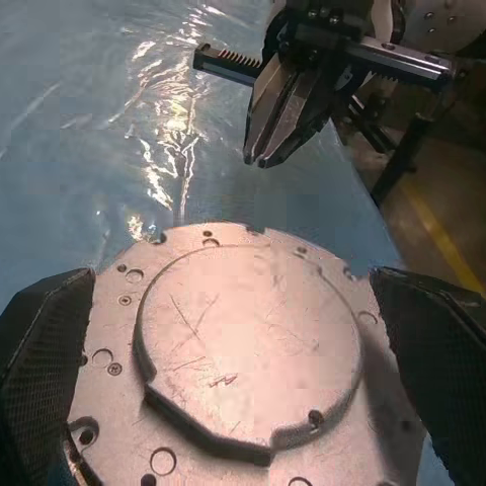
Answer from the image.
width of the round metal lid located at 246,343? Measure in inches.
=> About 2.1 inches across.
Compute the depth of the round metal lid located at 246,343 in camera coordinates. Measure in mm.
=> Maybe 91 millimetres.
